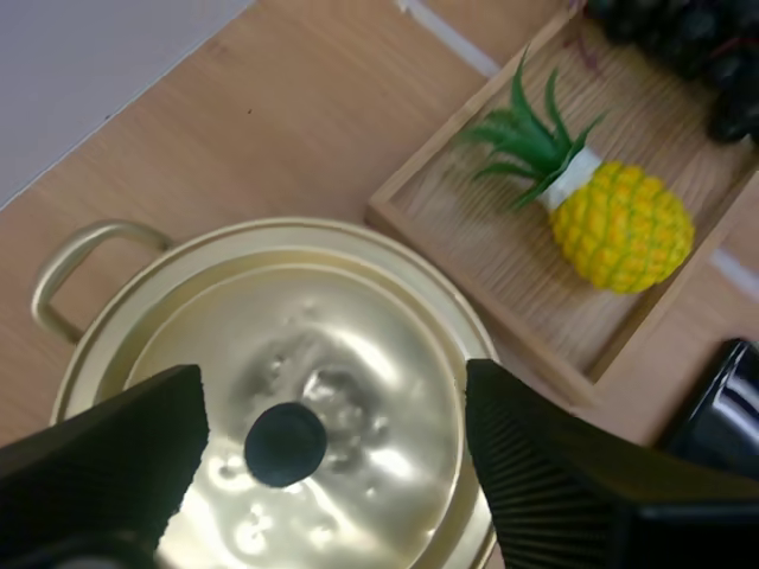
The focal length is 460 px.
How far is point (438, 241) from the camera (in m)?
0.264
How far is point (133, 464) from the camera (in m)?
0.089
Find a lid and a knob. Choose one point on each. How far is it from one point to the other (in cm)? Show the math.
Lid: at (356, 356), depth ~ 18.2 cm
Knob: at (285, 445), depth ~ 14.7 cm
Difference across the image ~ 3.1 cm
Depth difference = 18.2 - 14.7 = 3.5 cm
Straight-line distance = sqrt(difference across the image**2 + depth difference**2) = sqrt(3.1**2 + 3.5**2) = 4.7 cm
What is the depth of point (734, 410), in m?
0.259
